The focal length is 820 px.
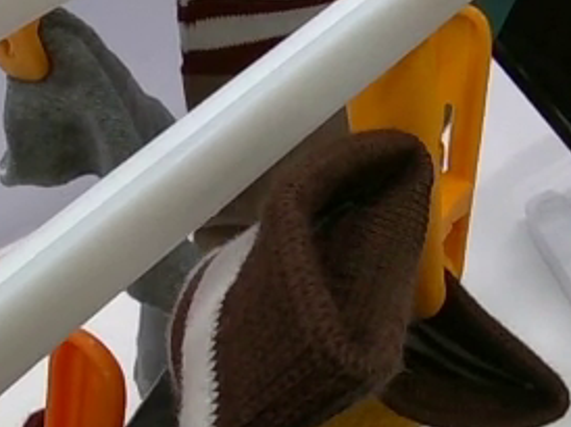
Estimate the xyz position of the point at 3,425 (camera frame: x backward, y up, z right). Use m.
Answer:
(-0.525, -0.142, -0.189)

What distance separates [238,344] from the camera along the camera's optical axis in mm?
88

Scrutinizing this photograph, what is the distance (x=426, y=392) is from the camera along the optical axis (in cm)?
15.6

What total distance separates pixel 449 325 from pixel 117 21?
1.537ft

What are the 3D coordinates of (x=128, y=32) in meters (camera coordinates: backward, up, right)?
(-0.586, 0.127, -0.112)

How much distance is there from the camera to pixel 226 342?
0.298 feet

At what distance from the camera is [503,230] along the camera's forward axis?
2.014 feet

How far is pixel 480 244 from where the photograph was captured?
0.606m

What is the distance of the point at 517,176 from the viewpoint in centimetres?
64.7

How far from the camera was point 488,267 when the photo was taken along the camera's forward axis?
0.594 meters

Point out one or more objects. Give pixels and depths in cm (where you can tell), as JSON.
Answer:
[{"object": "orange clip", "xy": [440, 96]}, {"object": "dark brown sock", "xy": [309, 294], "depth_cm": 8.2}, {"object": "hanger ring", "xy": [90, 201]}]

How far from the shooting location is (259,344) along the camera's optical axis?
0.279 ft
